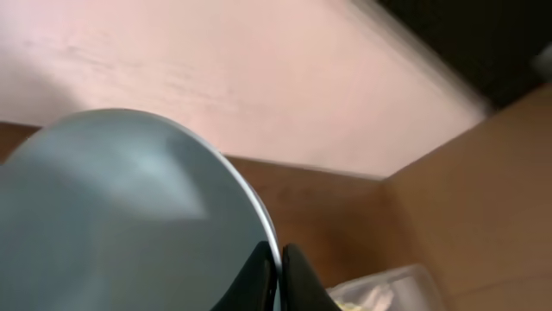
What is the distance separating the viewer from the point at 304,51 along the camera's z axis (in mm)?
427

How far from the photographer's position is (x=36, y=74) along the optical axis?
0.329 metres

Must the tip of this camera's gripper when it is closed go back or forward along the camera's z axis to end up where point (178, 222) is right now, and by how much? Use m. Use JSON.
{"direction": "forward", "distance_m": 0.046}

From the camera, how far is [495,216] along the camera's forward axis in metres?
0.797

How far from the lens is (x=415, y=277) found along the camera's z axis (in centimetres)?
62.8

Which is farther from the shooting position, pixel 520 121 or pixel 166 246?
pixel 520 121

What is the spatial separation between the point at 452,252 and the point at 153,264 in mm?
965

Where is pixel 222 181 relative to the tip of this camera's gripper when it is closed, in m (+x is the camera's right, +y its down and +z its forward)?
(-0.027, -0.021, 0.046)

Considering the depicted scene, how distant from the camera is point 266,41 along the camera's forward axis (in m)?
0.391

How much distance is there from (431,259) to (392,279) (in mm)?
327

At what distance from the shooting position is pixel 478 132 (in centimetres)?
86.5

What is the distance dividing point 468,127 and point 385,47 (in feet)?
1.948

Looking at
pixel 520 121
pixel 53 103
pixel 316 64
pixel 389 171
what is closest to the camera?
pixel 53 103

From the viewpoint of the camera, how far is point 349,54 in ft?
1.524

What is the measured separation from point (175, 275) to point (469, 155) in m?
0.981

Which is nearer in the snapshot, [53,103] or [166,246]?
[166,246]

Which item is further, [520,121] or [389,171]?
[389,171]

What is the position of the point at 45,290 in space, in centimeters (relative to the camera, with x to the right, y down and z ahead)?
(-11.5, 6.6, 13.7)

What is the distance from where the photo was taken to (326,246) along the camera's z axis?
0.653 metres

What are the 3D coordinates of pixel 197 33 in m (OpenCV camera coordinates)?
(-0.100, -0.152, 0.347)

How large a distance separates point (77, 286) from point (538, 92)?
1.077 metres

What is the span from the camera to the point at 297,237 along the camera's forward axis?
0.605m

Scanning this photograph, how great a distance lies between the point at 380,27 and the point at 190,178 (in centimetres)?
41.6

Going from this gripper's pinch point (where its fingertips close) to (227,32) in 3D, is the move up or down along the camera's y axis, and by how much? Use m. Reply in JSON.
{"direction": "up", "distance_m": 0.192}

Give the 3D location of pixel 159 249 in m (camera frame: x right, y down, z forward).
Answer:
(-0.060, 0.047, 0.140)

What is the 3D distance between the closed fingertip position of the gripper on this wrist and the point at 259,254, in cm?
1.6

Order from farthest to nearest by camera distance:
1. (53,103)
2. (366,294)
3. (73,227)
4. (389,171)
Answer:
(389,171) → (366,294) → (53,103) → (73,227)
